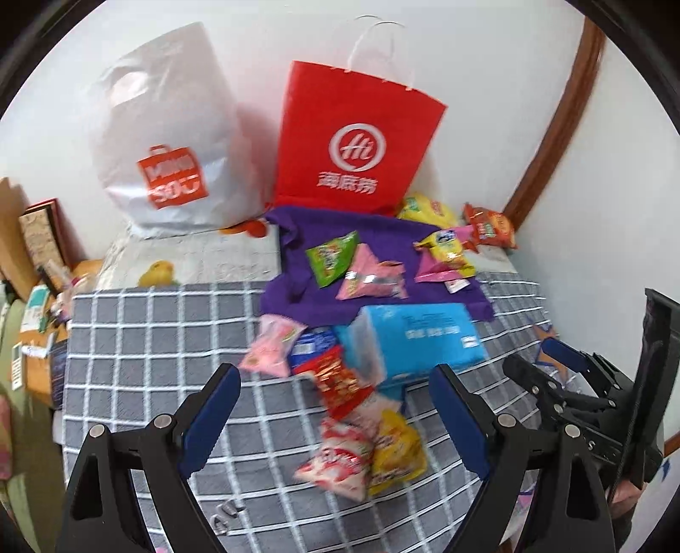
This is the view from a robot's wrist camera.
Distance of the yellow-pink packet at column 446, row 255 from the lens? 0.374 meters
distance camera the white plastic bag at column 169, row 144 0.230 meters
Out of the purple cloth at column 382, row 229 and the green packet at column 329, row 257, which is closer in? the green packet
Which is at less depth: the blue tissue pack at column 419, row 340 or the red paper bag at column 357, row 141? the blue tissue pack
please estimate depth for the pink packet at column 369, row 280 0.337 meters
